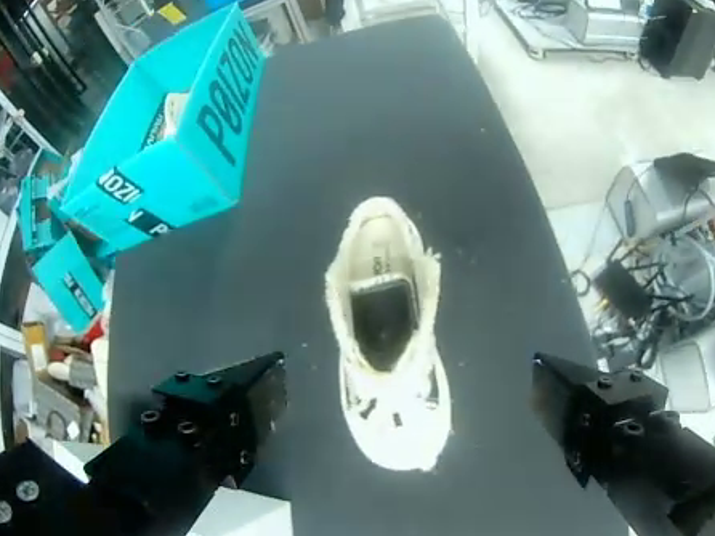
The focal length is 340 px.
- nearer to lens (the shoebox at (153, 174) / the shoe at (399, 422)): the shoe
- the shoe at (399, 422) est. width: 7.3 cm
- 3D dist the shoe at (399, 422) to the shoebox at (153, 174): 39.7 cm
